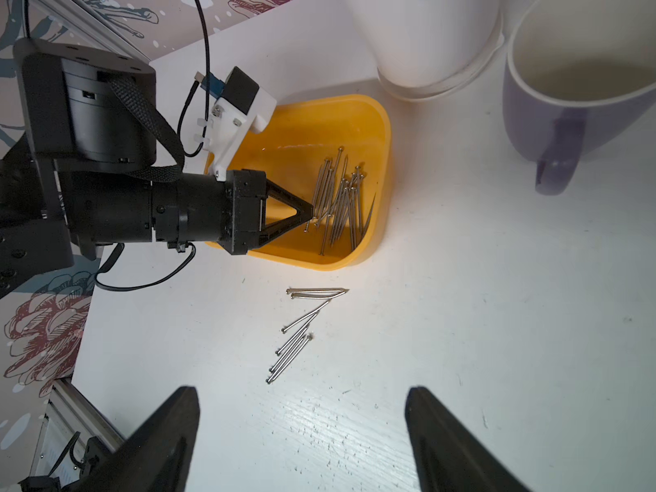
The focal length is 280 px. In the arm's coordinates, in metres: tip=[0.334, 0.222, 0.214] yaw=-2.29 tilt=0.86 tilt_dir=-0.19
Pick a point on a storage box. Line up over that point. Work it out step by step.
Storage box: at (386, 127)
Where the gripper would land: (409, 349)
Error right in the picture ~ 0.008 m (measured parallel to the ground, though from here the point appears left of the landing spot)
Error up in the picture ~ 0.180 m
Picture right, in the arm's axes = (cos(yaw), sin(yaw)) = (cos(-2.29), sin(-2.29)) = (-0.659, -0.752)
Picture up, in the arm's axes = (-sin(yaw), cos(yaw)) = (0.752, -0.659)
Move = error right * picture right + error up * picture up = 0.008 * (-0.659, -0.752) + 0.180 * (0.752, -0.659) = (0.130, -0.125) m
Target = tip + move = (0.334, 0.222) + (0.130, -0.125) = (0.464, 0.097) m
Distance to move = sqrt(0.130**2 + (-0.125)**2) = 0.180 m
Lined up before moving (within 0.02 m)? 0.180 >= 0.02, so no
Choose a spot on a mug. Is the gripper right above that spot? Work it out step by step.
Mug: at (586, 106)
Where the gripper would land: (409, 349)
Error right in the picture ~ 0.121 m
Error up in the picture ~ 0.131 m
Picture right, in the arm's axes = (cos(yaw), sin(yaw)) = (cos(-2.29), sin(-2.29)) = (-0.659, -0.752)
Picture up, in the arm's axes = (-sin(yaw), cos(yaw)) = (0.752, -0.659)
Move = error right * picture right + error up * picture up = 0.121 * (-0.659, -0.752) + 0.131 * (0.752, -0.659) = (0.019, -0.177) m
Target = tip + move = (0.334, 0.222) + (0.019, -0.177) = (0.353, 0.045) m
Distance to move = sqrt(0.019**2 + (-0.177)**2) = 0.178 m
Lined up (within 0.02 m)? 0.178 >= 0.02, so no
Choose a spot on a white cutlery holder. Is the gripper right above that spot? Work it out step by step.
White cutlery holder: at (429, 42)
Where the gripper would land: (409, 349)
Error right in the picture ~ 0.051 m
Error up in the picture ~ 0.232 m
Picture right, in the arm's axes = (cos(yaw), sin(yaw)) = (cos(-2.29), sin(-2.29)) = (-0.659, -0.752)
Picture up, in the arm's axes = (-sin(yaw), cos(yaw)) = (0.752, -0.659)
Move = error right * picture right + error up * picture up = 0.051 * (-0.659, -0.752) + 0.232 * (0.752, -0.659) = (0.141, -0.191) m
Target = tip + move = (0.334, 0.222) + (0.141, -0.191) = (0.475, 0.031) m
Distance to move = sqrt(0.141**2 + (-0.191)**2) = 0.237 m
Lined up (within 0.02 m)? 0.237 >= 0.02, so no
